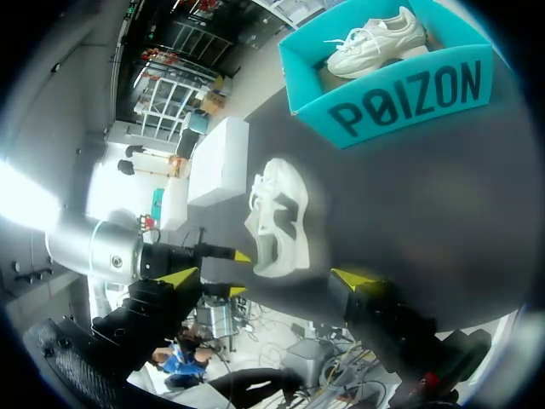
Operator: How broad is the shoe @ [278, 196]?
Robot: I'd say 126 mm.
Operator: What is the direct line distance between the shoe @ [278, 196] and the shoebox @ [368, 114]?
Robot: Around 253 mm, point to point.
Operator: Estimate depth: the shoebox @ [368, 114].
Robot: 237 mm or so.
